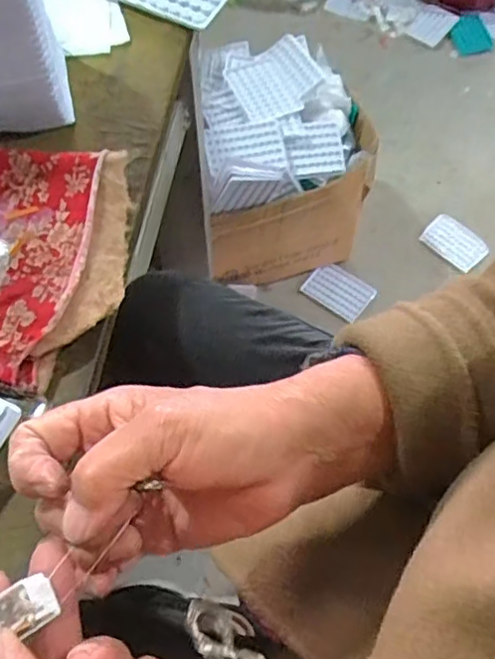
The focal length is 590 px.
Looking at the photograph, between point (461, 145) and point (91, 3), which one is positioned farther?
point (461, 145)

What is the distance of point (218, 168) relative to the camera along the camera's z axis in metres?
0.89

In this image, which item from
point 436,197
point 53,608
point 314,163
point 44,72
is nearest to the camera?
point 53,608

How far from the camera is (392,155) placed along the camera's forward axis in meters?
1.35

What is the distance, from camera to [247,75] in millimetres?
974

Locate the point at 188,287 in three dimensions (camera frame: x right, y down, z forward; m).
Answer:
(-0.044, -0.031, 0.435)

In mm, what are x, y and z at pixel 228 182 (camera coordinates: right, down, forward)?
(-28, -215, 858)

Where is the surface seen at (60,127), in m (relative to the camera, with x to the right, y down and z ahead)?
(-0.141, -0.153, 0.446)

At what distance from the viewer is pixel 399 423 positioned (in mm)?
268

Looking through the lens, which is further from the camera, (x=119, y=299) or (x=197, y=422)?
(x=119, y=299)

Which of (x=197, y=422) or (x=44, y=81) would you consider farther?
(x=44, y=81)

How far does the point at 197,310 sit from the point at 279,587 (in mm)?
194

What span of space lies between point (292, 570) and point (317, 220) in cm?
77.3

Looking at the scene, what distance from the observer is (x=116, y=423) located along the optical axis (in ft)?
0.82

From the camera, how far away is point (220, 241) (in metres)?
1.00

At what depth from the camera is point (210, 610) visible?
0.858 feet

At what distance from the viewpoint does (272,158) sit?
89.7 cm

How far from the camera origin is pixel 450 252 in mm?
1215

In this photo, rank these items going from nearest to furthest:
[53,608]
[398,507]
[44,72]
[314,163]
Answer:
1. [53,608]
2. [398,507]
3. [44,72]
4. [314,163]

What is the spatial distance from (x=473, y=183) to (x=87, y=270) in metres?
1.19

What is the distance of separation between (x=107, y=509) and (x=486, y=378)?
0.18m

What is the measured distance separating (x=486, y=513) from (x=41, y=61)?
379mm

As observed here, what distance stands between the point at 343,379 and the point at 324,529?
0.384ft
